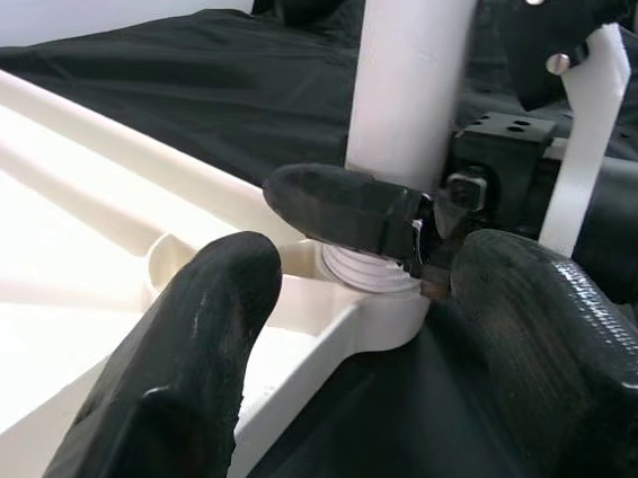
is point (248, 463) more distant from the lens than point (233, 425)
Return JSON.
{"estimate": true}
is point (272, 383) more distant from the lens than point (392, 38)
Return JSON.
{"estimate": true}
is point (445, 449) more distant from the lens than point (521, 428)
Return JSON.
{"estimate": true}
In the actual world, point (233, 425) is how far from point (272, 383) (cm)? Return JSON.
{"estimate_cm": 9.6}
More than 5.5 centimeters between the camera and point (577, 218)? Return JSON.
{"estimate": true}
